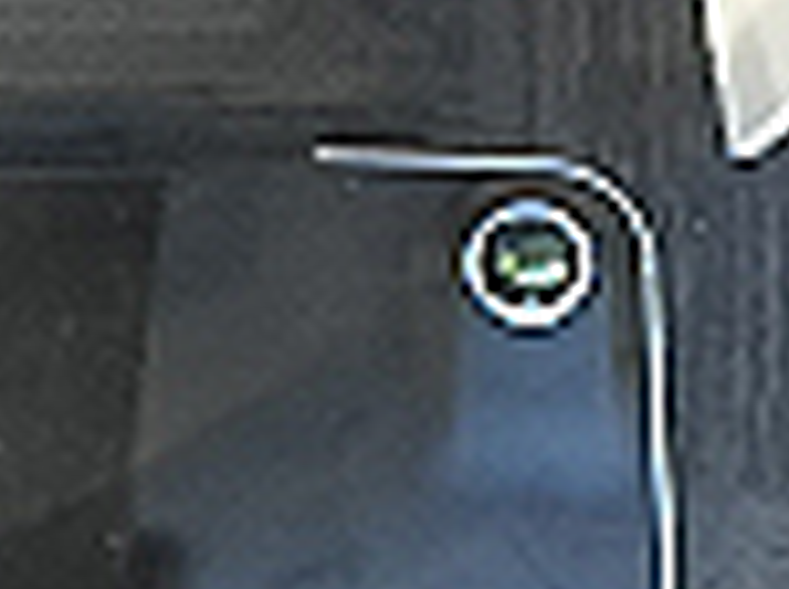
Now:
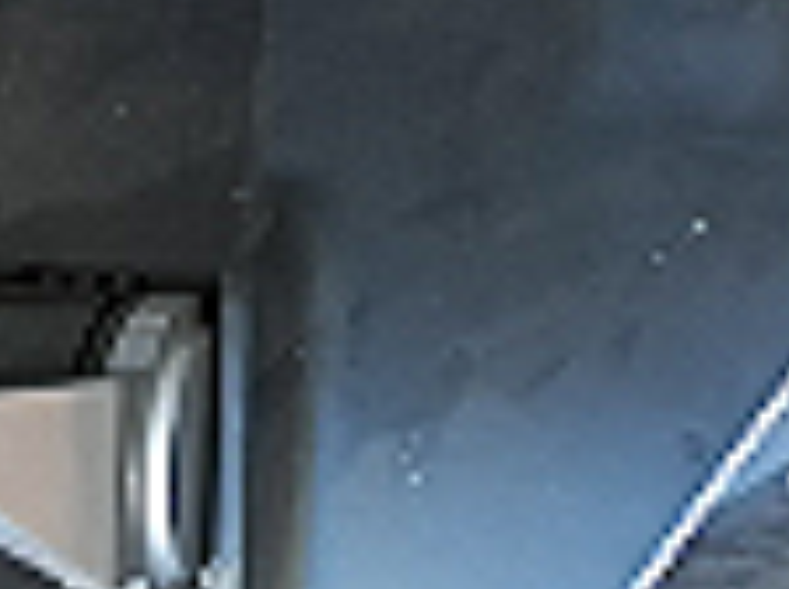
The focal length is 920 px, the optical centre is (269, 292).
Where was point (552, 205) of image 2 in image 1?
[416, 578]
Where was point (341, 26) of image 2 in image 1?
[215, 384]
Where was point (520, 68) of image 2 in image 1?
[384, 437]
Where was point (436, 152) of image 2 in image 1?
[305, 518]
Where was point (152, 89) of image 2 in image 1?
[31, 423]
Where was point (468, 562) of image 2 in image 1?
out of view
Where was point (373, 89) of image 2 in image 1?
[244, 450]
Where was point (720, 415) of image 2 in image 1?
out of view
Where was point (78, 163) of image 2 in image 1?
out of view
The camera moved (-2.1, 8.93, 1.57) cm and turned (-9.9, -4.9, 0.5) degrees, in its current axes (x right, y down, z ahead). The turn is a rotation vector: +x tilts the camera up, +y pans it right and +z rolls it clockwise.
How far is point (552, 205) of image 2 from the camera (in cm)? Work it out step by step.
In image 1: (416, 578)
Lens distortion: small
Corrected for the turn = (416, 578) rotated by (9.9, 4.9, -0.5) degrees = (493, 413)
Shift in y = 413 - 205 = 208 px
Pixels from centre = 413 - 292 = 121 px
Depth = (focal length * move down - pixels from centre * move ahead) / shift = (920 * 8.93 - 121 * 1.57) / 208 = (8215.6 - 189.97) / 208 = 8025.63 / 208 = 38.6 cm
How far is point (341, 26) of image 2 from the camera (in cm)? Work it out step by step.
In image 1: (215, 384)
Lens distortion: small
Corrected for the turn = (215, 384) rotated by (9.9, 4.9, -0.5) degrees = (294, 225)
Shift in y = 225 - 26 = 199 px
Pixels from centre = 225 - 292 = -67 px
Depth = (focal length * move down - pixels from centre * move ahead) / shift = (920 * 8.93 - (-67) * 1.57) / 199 = (8215.6 - (-105.19)) / 199 = 8320.79 / 199 = 41.8 cm
